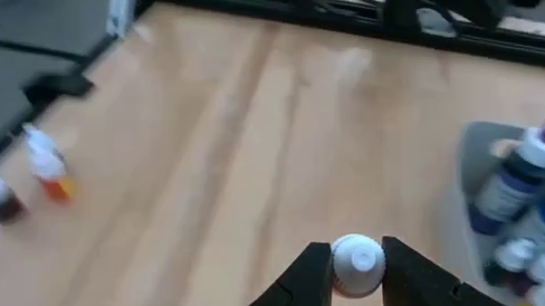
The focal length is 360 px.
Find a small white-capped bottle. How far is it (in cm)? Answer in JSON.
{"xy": [357, 263], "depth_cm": 8.9}
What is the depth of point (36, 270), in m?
0.240
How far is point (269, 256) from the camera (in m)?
0.272
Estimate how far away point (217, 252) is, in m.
0.267
